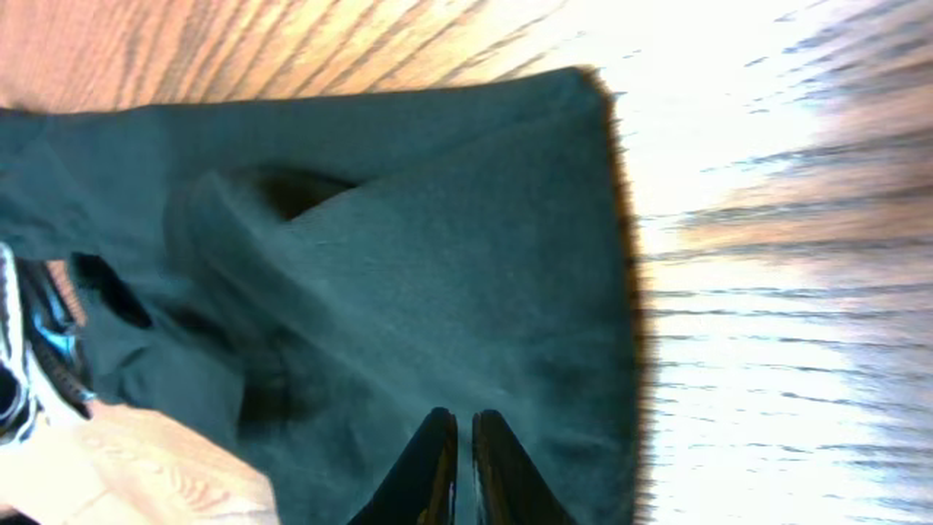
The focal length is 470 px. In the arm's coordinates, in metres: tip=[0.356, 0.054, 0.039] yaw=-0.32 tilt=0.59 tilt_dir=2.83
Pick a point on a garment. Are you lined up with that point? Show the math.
Garment: at (341, 254)
Going straight down, the gripper lands at: (553, 334)
Gap right in the image ≈ -0.073 m
Gap up in the image ≈ 0.007 m
Image right, in the arm's axes = (cos(yaw), sin(yaw)) = (cos(-0.32), sin(-0.32)) = (0.949, -0.315)
Image up, in the arm's axes = (-sin(yaw), cos(yaw)) = (0.315, 0.949)
Move = gap right × image right + gap up × image up = -0.073 × (0.949, -0.315) + 0.007 × (0.315, 0.949) = (-0.067, 0.030) m
Target = tip + move = (0.356, 0.054) + (-0.067, 0.030) = (0.289, 0.084) m
Distance to move = √((-0.067)² + 0.030²) = 0.073 m
Lined up (within 0.02 m)? 0.073 ≥ 0.02, so no
